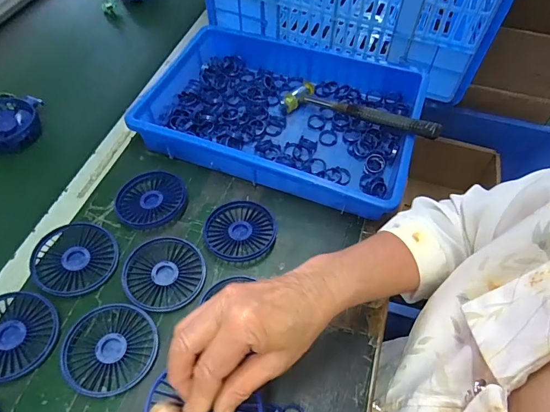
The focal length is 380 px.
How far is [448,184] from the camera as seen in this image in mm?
977

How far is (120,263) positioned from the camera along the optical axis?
452 mm

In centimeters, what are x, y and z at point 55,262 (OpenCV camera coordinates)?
(-24.7, 6.4, 44.3)

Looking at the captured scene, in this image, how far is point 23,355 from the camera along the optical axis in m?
0.39

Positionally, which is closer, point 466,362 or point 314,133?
point 466,362

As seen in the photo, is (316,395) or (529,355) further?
(316,395)

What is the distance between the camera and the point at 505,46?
0.79 meters

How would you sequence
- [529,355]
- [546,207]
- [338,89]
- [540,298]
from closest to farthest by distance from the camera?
[529,355] < [540,298] < [546,207] < [338,89]

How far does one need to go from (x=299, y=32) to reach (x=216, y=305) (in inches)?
22.29

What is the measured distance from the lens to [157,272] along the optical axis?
438 mm

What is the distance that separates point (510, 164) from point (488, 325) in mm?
781

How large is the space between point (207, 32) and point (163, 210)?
1.017ft

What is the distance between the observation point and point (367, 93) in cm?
58.7

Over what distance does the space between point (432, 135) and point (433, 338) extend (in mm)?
263

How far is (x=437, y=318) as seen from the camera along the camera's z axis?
0.29 meters

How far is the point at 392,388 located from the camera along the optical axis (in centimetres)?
29.8

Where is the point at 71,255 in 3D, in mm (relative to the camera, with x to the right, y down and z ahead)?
(-232, 57, 449)

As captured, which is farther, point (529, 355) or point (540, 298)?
point (540, 298)

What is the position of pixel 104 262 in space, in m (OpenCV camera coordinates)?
(-0.196, 0.065, 0.450)

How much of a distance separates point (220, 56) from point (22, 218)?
57.6 centimetres

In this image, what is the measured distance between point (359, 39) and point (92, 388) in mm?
666

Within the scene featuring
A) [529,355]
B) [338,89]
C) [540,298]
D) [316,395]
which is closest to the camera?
[529,355]

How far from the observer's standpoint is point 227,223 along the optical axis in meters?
0.48
